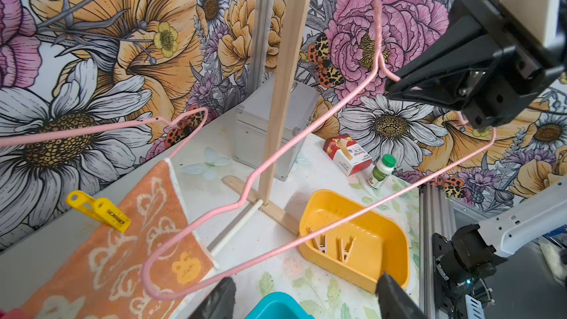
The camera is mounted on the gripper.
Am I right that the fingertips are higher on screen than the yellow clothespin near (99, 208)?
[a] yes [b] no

b

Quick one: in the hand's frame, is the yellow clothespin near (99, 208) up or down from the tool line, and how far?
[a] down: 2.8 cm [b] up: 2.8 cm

a

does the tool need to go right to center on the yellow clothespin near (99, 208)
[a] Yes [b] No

b

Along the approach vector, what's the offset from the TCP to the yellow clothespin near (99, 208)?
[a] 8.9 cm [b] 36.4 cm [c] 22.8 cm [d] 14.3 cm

a

